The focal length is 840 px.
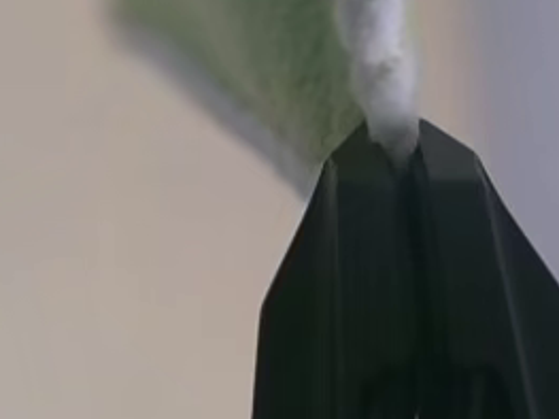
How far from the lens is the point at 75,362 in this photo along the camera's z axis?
36.1 centimetres

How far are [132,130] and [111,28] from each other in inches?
1.79

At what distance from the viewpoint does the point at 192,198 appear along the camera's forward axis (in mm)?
402

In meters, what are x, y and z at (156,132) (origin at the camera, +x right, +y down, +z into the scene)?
(-0.055, -0.035, 0.377)

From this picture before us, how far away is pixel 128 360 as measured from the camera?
385 millimetres

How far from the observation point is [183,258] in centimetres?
40.3

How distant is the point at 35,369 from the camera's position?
345mm

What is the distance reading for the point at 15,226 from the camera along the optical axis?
32.7cm

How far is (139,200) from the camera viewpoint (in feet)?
1.232

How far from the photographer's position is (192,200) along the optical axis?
40.2 cm

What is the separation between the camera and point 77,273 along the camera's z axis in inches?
14.01

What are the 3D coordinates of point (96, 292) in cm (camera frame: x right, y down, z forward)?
(-7.7, 3.4, 36.5)

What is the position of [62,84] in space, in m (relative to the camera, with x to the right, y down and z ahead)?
(-0.086, -0.050, 0.335)
